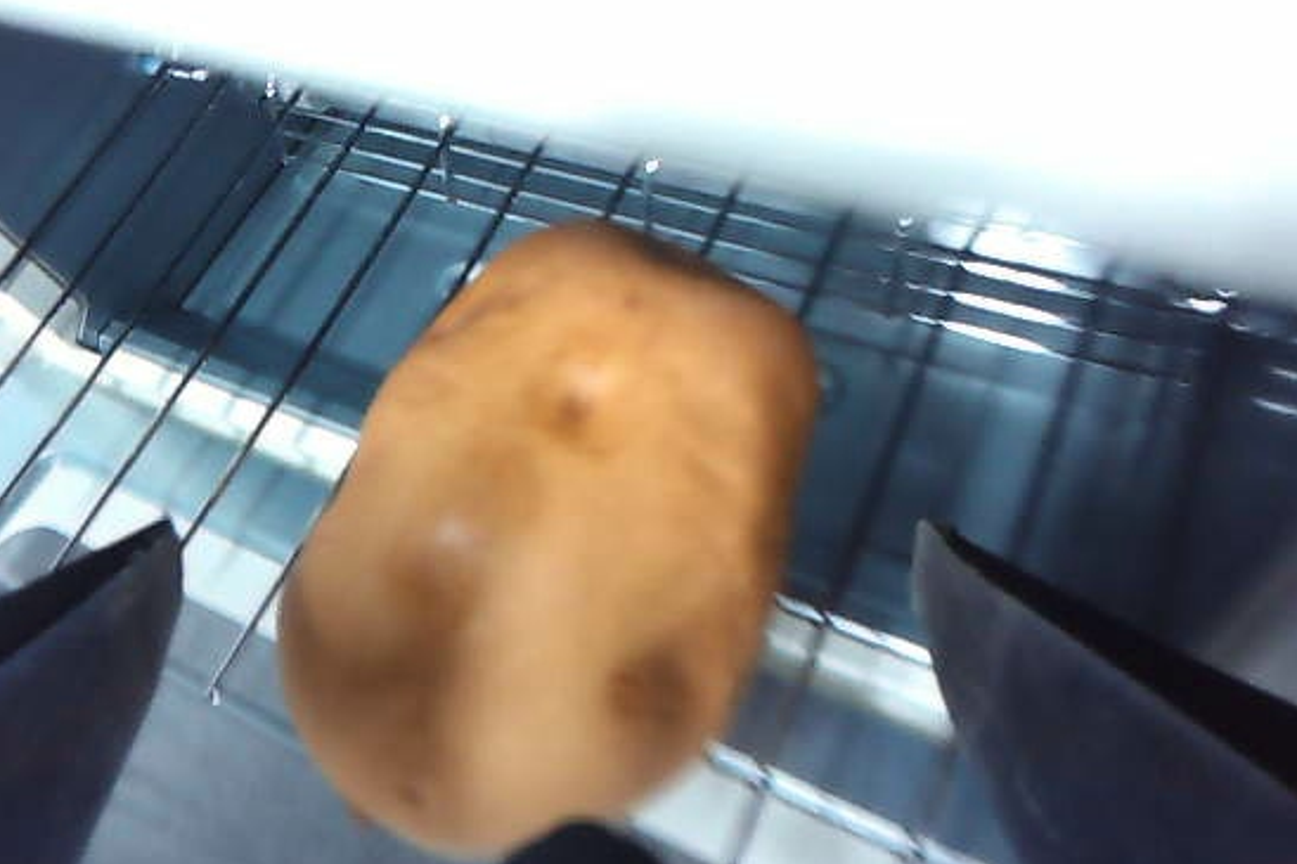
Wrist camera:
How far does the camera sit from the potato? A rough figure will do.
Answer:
117 millimeters
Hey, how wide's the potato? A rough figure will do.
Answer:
56 millimeters
